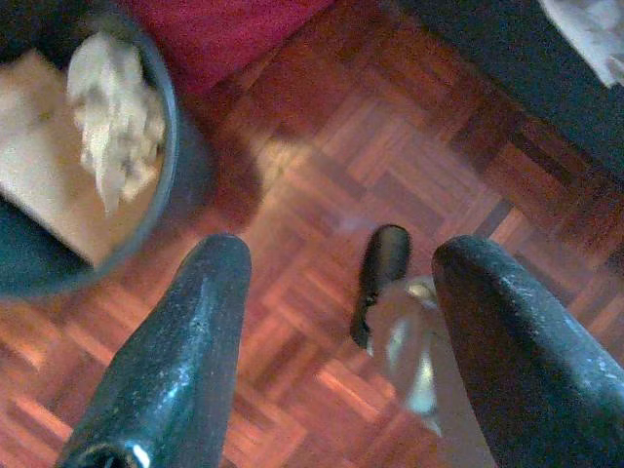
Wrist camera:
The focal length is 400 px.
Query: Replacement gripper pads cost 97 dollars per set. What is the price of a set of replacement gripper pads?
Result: 97 dollars
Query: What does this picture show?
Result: A blurry view down past two dark gripper fingers shows a reddish-brown wood-patterned floor, a dark round container with pale items in it, and a dark elongated object with something pale beside it.
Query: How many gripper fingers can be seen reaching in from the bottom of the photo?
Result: There are two gripper fingers in view.
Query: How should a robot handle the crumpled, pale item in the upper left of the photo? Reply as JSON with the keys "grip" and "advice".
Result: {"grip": "gentle pinch", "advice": "Close the fingers lightly on a raised fold and lift straight up, since it looks soft and light."}
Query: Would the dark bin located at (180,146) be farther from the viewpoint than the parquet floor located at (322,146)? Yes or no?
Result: No
